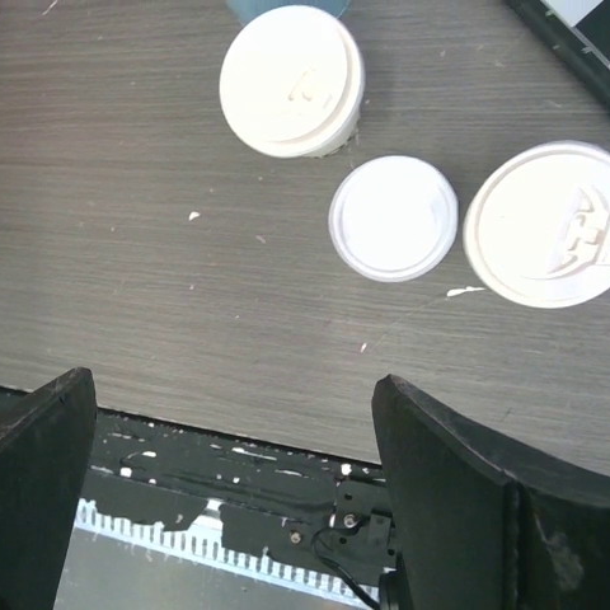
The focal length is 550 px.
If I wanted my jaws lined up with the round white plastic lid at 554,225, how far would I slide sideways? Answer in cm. In the left-right direction, the round white plastic lid at 554,225 is displaced from the claw by 17.0 cm to the right.
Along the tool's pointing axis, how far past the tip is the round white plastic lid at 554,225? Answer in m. The forward distance from the fingertips along the approach axis to the round white plastic lid at 554,225 is 0.141 m.
